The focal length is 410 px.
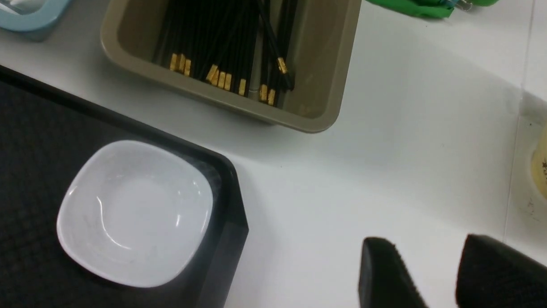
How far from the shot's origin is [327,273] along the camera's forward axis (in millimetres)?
447

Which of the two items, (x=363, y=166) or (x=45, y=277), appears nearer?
(x=45, y=277)

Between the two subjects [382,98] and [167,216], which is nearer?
[167,216]

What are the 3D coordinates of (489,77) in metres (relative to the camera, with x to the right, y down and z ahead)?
(0.314, -0.111, 0.591)

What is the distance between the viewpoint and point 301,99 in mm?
458

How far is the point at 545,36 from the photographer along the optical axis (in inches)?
25.44

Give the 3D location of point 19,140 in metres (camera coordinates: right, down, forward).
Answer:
(-0.239, -0.012, 0.389)

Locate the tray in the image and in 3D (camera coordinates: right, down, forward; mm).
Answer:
(26,140), at (-234, -13, 391)

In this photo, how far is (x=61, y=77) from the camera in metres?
0.422

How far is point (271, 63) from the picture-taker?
0.490 meters

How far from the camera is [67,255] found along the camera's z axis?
14.65 inches

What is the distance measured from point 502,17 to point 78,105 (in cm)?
61.6

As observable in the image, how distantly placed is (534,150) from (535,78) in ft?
0.391

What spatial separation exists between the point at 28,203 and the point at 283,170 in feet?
0.832

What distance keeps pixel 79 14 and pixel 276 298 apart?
367 mm

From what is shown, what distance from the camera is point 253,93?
47.3 cm

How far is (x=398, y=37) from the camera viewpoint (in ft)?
1.857
